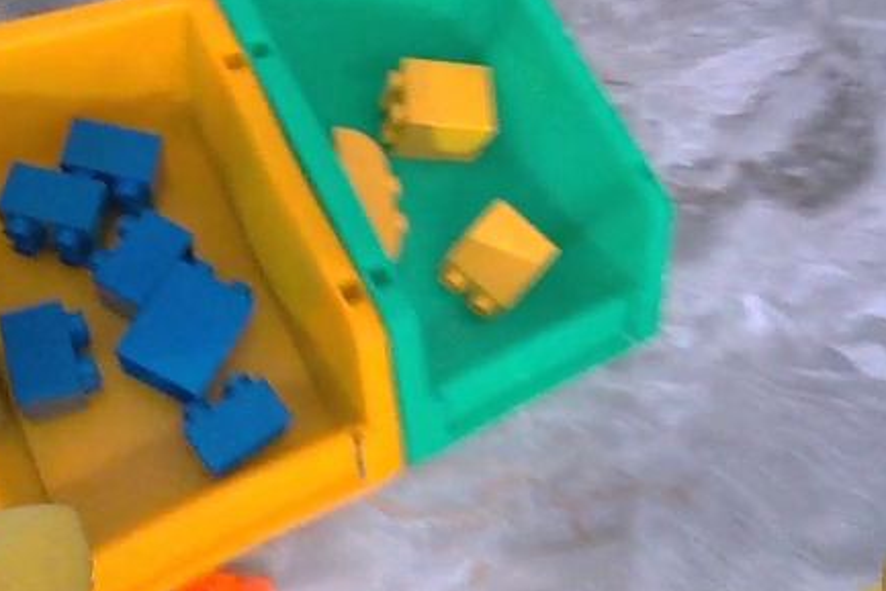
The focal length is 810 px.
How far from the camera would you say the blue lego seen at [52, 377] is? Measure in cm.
25.5 cm.
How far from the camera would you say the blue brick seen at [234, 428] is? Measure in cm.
26.7 cm.
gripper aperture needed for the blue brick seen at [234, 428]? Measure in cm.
2.1 cm.
